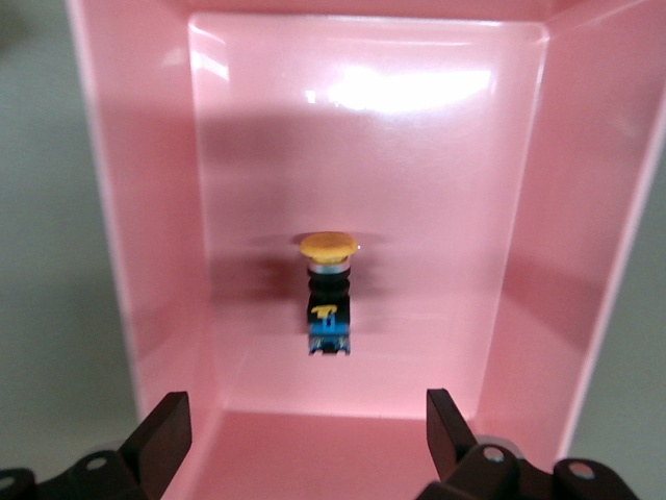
The camera sees the surface at (x=493, y=477) at a depth of 9.6 cm.
The real-world distance between the button at (x=328, y=297) and the surface at (x=90, y=88) is approximately 17.3 cm.
The distance between the lens and the button at (x=328, y=297) is 27.0 cm.
The z-distance from the camera to the surface at (x=215, y=318) is 31.1 cm.
In this image, the depth of the surface at (x=308, y=432) is roughly 32.4 cm.
The camera's distance to the surface at (x=134, y=29) comes out to 19.7 cm.
The actual distance between the surface at (x=215, y=318) and the surface at (x=134, y=29) is close to 19.8 cm.
